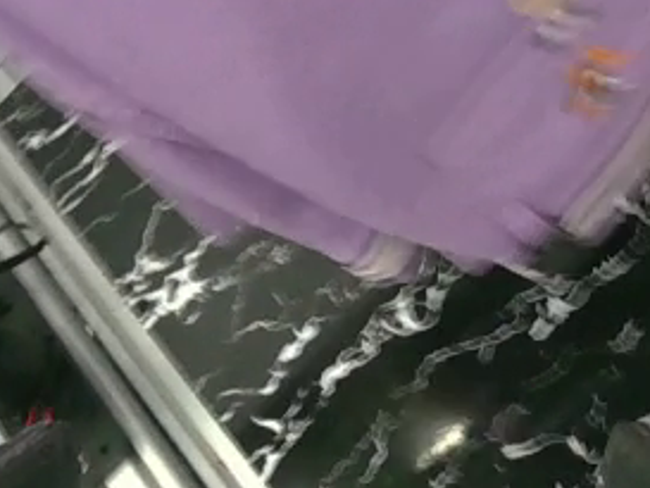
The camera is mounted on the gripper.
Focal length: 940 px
Quick one: depth of point (525, 3)? Reply in plain English.
Point (525, 3) sits about 13 inches away.
please estimate depth for point (260, 486)
Reply in plain English.
Depth: 22 inches.
Point (239, 74) — depth? Reply in plain English.
It's roughly 12 inches from the lens.
depth of point (477, 39)
Reply in plain English.
Maybe 13 inches.
In this image, is point (122, 443) over 10 inches away from the camera? Reply YES or NO.
YES.
What depth would a depth sensor at the camera report for point (477, 358)? Reply in plain English.
Depth: 21 inches.
What's the distance from my viewpoint to point (301, 293)? Reply in plain English.
Around 23 inches.
